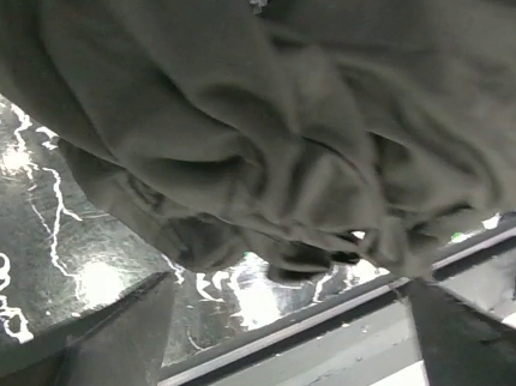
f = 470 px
Q: Which direction and how far sideways to align the fingertips with the black cloth near <413, 94>?
A: right: 4.9 cm
Q: What's the remaining forward stroke to the black cloth near <413, 94>?
A: 8.4 cm
